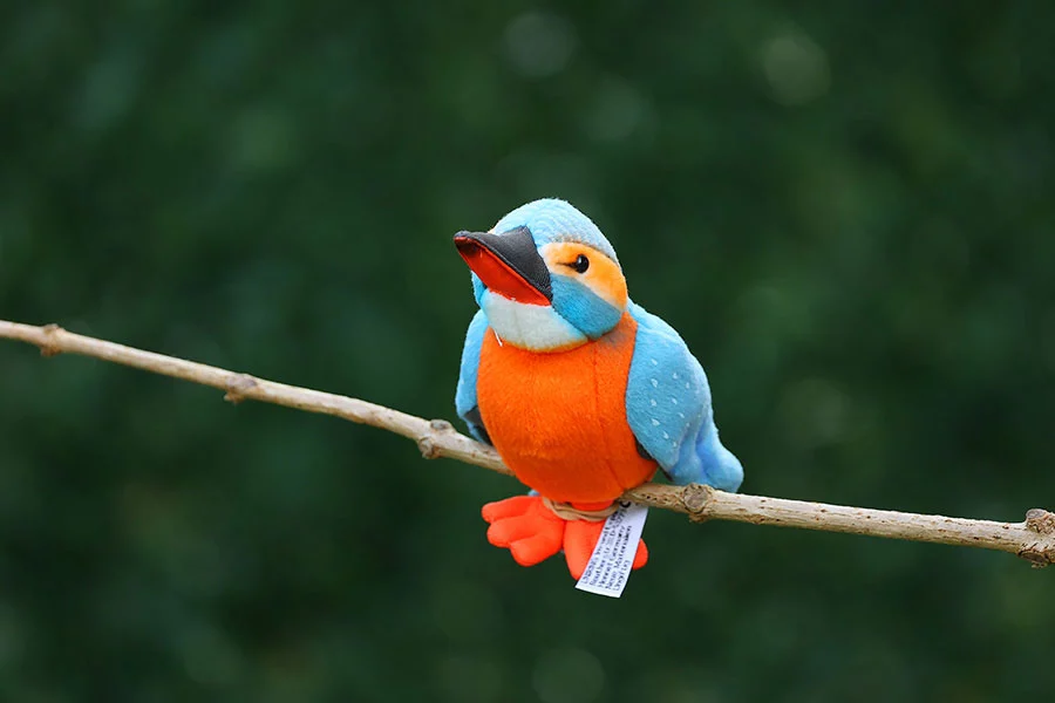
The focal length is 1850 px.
Query: Give the depth of the kingfisher plush toy at (574, 386) relative to the camera.
A. 63.2 centimeters
B. 19.8 centimeters
C. 35.4 centimeters
D. 112.9 centimeters
Result: A
Query: Is pixel (631, 407) more than 200 centimeters from where the picture was taken?
A. No
B. Yes
Result: A
Query: The white hang tag: more than 140 centimeters from the lens or not?
A. Yes
B. No
Result: B
Query: what is distance between the white hang tag at (614, 552) and the kingfisher plush toy at (574, 386)
A. 7.2 centimeters
B. 14.0 centimeters
Result: A
